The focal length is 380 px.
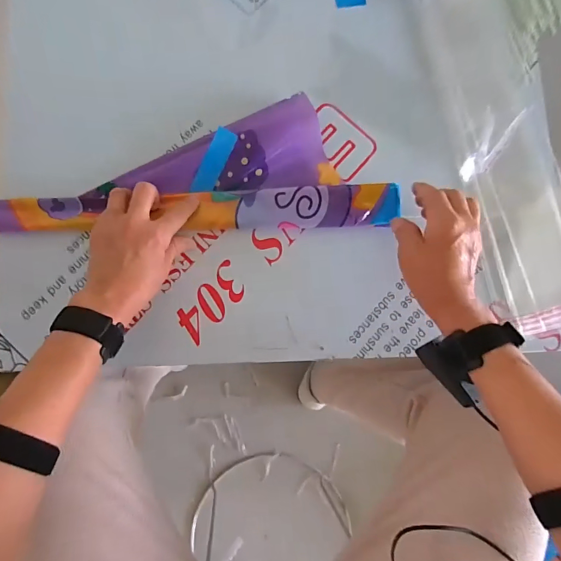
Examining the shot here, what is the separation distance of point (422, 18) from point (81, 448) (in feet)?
2.159

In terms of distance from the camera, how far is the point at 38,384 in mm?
287

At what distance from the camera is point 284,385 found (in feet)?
2.867

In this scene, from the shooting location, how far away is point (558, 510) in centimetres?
29.3

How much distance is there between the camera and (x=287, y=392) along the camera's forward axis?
2.864 feet

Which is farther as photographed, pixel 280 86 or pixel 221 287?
pixel 280 86

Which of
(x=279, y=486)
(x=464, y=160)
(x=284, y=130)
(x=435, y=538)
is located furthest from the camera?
(x=279, y=486)

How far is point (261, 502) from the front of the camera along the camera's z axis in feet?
2.759

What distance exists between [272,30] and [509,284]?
433 millimetres

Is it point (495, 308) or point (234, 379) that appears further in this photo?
point (234, 379)

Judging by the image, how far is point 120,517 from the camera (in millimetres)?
367

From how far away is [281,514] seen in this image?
0.831 m

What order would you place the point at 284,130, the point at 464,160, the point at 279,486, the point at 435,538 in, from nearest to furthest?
1. the point at 435,538
2. the point at 284,130
3. the point at 464,160
4. the point at 279,486

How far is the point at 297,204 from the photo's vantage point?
1.488 ft

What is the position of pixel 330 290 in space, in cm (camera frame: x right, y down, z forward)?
(5.7, 1.2, 45.6)

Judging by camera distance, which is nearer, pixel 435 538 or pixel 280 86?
pixel 435 538

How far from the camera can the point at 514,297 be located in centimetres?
47.5

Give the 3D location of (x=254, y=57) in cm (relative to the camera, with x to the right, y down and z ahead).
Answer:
(-3.6, -29.0, 49.8)

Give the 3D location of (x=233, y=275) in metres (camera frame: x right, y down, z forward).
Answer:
(-0.057, -0.006, 0.450)

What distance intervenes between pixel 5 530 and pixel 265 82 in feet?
1.717

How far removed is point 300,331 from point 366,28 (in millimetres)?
403

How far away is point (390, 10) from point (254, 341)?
1.513ft

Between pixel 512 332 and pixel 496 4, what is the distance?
45.0cm
